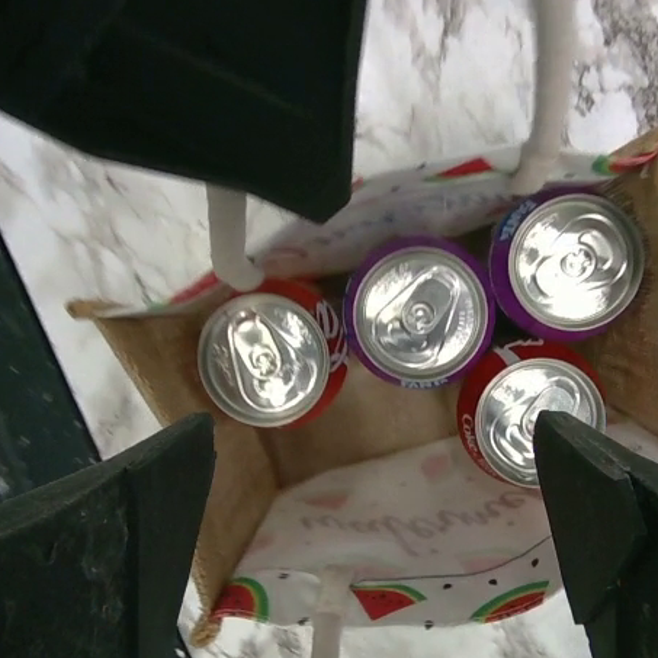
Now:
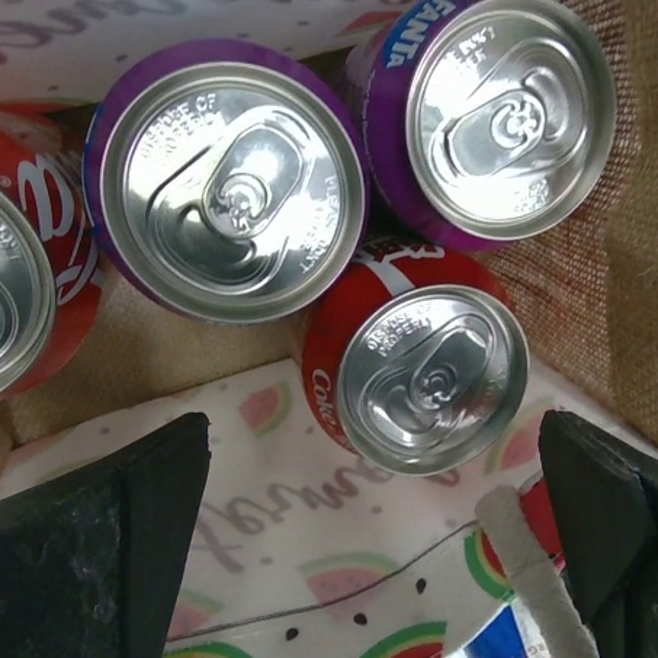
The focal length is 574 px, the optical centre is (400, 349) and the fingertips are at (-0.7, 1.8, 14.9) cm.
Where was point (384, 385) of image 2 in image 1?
[505, 423]
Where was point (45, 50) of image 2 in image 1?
[326, 248]
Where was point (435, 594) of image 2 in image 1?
[543, 567]
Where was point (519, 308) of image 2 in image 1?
[618, 386]
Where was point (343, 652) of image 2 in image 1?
[480, 597]
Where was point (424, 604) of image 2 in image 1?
[536, 573]
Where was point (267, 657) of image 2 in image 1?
[431, 595]
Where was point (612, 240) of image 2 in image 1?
[648, 326]
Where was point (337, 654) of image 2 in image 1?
[476, 597]
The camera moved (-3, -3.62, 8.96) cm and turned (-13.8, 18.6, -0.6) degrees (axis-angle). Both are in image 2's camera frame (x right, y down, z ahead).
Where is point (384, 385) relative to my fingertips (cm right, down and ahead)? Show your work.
Same point in image 1: (505, 423)
Lens distortion: small
Without the rotation = (505, 423) rotated by (13.8, -18.6, 0.6) degrees = (316, 283)
Disparity in y = 283 - 385 = -102 px
Pixels from centre = 283 - 349 = -66 px
Depth = (focal length × move down - pixels from centre × move ahead) / disparity = (574 × (-3.62) - (-66) × 8.96) / (-102) = (-2077.88 - (-591.36)) / (-102) = -1486.52 / (-102) = 14.6 cm
Right of the camera = (x - centre x) × depth / focal length = (384 - 400) × 14.6 / 574 = -0.4 cm
Down from the camera = (y - centre y) × depth / focal length = (385 - 349) × 14.6 / 574 = 0.9 cm
Offset = (right, down, depth) - fingertips = (-0.4, 0.9, 14.6) - (-0.7, 1.8, 14.9) = (0.3, -0.9, -0.3) cm
Would closing now pinch that exact spot? yes
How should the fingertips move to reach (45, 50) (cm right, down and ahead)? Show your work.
Same point in image 1: (326, 248)
Lens distortion: too large to triangulate
Depth ≈ 14.1 cm
Right of the camera ≈ -8.9 cm
Down from the camera ≈ -7.5 cm
Offset = (right, down, depth) - fingertips = (-8.9, -7.5, 14.1) - (-0.7, 1.8, 14.9) = (-8.2, -9.3, -0.8) cm
Would closing now pinch that exact spot? no
